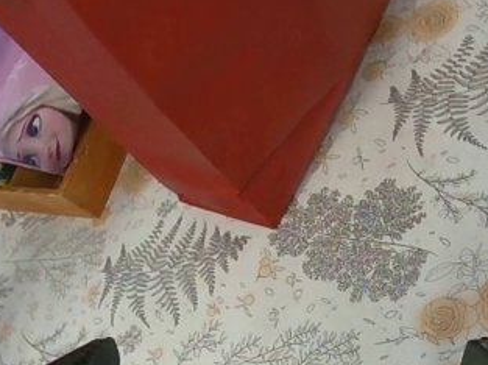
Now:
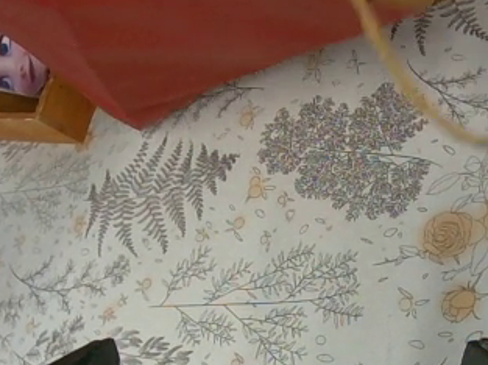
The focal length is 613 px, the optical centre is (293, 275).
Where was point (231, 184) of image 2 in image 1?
[242, 264]
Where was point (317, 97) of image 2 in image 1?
[324, 188]
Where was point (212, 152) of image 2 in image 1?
[225, 233]
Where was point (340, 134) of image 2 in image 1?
[345, 223]
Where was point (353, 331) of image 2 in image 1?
out of view
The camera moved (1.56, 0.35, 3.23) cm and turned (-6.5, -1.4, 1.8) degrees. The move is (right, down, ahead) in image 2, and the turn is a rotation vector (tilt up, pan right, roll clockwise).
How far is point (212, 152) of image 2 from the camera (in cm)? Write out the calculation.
Same point in image 1: (225, 233)
Lens distortion: small
Corrected for the turn = (225, 233) rotated by (6.5, 1.4, -1.8) degrees = (237, 164)
Shift in x = 237 - 212 = 25 px
Pixels from centre = 237 - 293 = -56 px
Depth = (focal length * move right - pixels from centre * move ahead) / shift = (613 * 1.56 - (-56) * 3.23) / 25 = (956.28 - (-180.88)) / 25 = 1137.16 / 25 = 45.5 cm
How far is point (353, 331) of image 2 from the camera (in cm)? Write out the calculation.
Same point in image 1: out of view, so can't triangulate
Estimated depth ~ 35.1 cm
